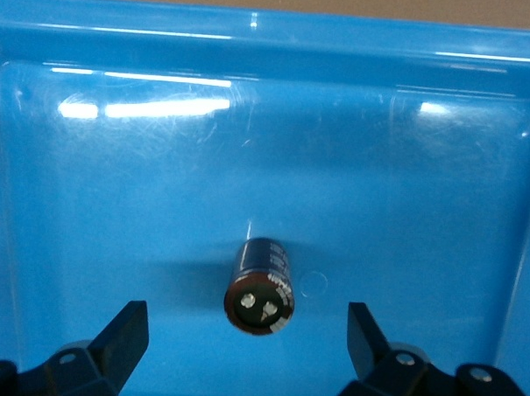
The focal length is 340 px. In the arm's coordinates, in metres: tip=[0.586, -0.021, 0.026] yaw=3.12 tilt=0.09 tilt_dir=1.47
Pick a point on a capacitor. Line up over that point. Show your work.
Capacitor: pixel (259, 295)
Going straight down, the gripper lands at: (251, 294)
Gap right in the picture ≈ 0.008 m
Gap up in the picture ≈ 0.023 m
Picture right, in the arm's axes = (cos(yaw), sin(yaw)) = (cos(3.12), sin(3.12)) = (-1.000, 0.022)
Picture up, in the arm's axes = (-sin(yaw), cos(yaw)) = (-0.022, -1.000)
Move = gap right · picture right + gap up · picture up = 0.008 · (-1.000, 0.022) + 0.023 · (-0.022, -1.000) = (-0.009, -0.023) m
Target = tip + move = (0.586, -0.021) + (-0.009, -0.023) = (0.577, -0.044) m
Distance to move = √((-0.009)² + (-0.023)²) = 0.025 m
Lined up before moving (within 0.02 m)? 0.025 ≥ 0.02, so no
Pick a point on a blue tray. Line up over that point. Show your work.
Blue tray: pixel (159, 134)
Going straight down, the gripper lands at: (251, 294)
Gap right in the picture ≈ -0.044 m
Gap up in the picture ≈ 0.091 m
Picture right, in the arm's axes = (cos(yaw), sin(yaw)) = (cos(3.12), sin(3.12)) = (-1.000, 0.022)
Picture up, in the arm's axes = (-sin(yaw), cos(yaw)) = (-0.022, -1.000)
Move = gap right · picture right + gap up · picture up = -0.044 · (-1.000, 0.022) + 0.091 · (-0.022, -1.000) = (0.042, -0.092) m
Target = tip + move = (0.586, -0.021) + (0.042, -0.092) = (0.628, -0.113) m
Distance to move = √(0.042² + (-0.092)²) = 0.101 m
Lined up before moving (within 0.02 m)? 0.101 ≥ 0.02, so no
